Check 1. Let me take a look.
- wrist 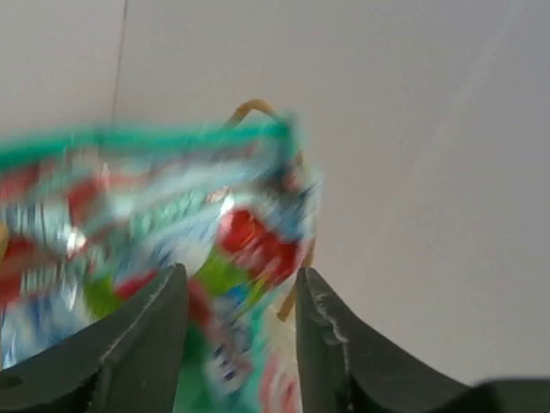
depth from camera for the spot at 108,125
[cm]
74.6 cm.
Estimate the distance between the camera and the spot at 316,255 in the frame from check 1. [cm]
58.1 cm.
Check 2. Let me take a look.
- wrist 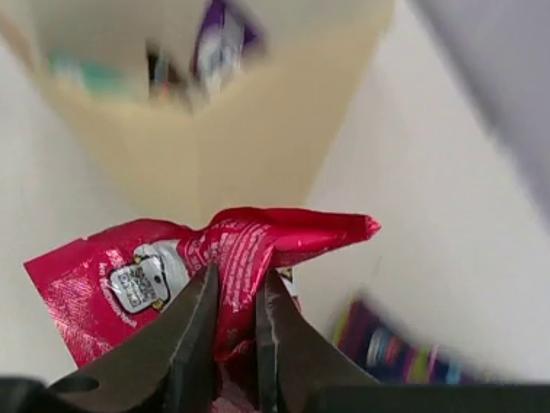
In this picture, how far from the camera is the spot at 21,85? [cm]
52.3 cm.
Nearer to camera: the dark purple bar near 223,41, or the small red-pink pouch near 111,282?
The small red-pink pouch.
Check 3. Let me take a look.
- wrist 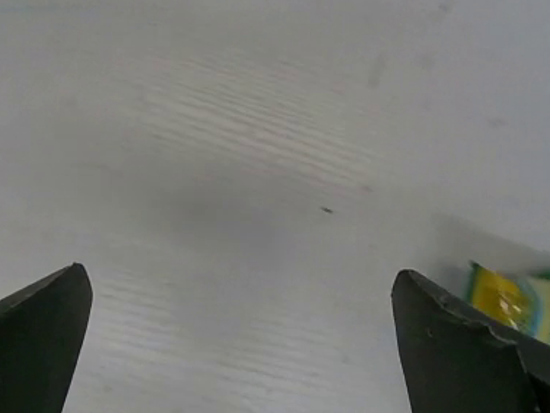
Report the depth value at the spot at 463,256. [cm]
27.9 cm.
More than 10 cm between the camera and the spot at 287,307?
Yep.
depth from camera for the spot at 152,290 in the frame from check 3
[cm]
26.5 cm.
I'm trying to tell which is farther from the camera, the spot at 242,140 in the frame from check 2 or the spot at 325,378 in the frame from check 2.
The spot at 242,140 in the frame from check 2.
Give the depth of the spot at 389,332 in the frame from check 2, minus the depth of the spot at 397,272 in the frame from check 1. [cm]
-7.8 cm.
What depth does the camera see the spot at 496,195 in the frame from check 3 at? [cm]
27.8 cm.
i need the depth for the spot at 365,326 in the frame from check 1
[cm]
10.2 cm.
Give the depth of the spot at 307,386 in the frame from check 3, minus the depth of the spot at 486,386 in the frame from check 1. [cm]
24.3 cm.
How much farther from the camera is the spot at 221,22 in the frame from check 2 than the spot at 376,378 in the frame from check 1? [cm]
35.4 cm.
